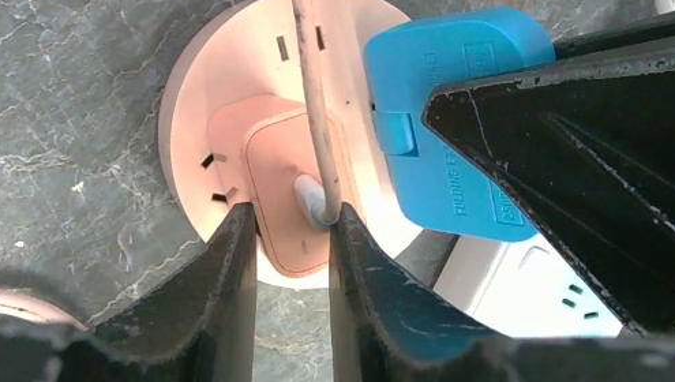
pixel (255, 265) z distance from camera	0.103 m
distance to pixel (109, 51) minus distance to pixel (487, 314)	-0.047 m
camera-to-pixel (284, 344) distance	0.236 m
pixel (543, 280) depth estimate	0.240 m
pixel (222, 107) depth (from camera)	0.176 m
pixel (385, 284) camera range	0.096 m
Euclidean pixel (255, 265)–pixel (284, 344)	0.142 m
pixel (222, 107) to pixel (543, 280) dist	0.145 m
